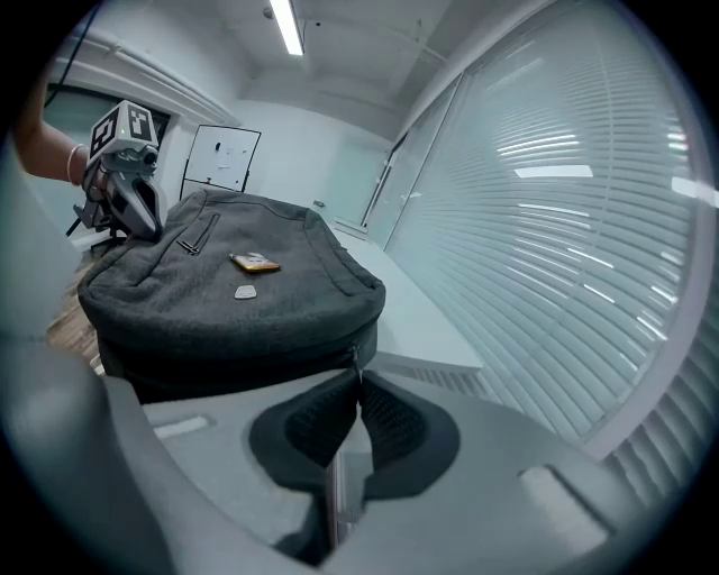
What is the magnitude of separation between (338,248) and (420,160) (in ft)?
3.574

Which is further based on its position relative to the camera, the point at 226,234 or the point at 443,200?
the point at 443,200

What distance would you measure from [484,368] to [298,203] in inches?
125.55

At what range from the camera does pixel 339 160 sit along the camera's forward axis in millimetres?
2465

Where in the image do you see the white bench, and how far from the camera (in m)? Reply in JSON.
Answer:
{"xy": [427, 320], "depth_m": 0.330}

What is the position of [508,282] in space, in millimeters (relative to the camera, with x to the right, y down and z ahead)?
(304, -5, 283)

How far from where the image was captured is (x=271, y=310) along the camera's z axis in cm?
12.8

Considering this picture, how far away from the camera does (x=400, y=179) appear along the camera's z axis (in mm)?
1273

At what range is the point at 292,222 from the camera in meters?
0.359

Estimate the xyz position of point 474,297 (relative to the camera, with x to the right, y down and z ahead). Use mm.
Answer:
(273, 29, 359)

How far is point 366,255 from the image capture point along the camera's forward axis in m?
0.693

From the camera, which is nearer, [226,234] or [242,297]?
[242,297]

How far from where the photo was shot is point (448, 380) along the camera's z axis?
342 mm

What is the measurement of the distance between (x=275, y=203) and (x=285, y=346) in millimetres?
388

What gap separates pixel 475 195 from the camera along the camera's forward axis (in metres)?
0.428

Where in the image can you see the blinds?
(584, 225)

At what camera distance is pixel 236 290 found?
13.9cm

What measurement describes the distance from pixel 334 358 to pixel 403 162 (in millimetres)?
1791

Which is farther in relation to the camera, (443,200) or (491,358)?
(443,200)
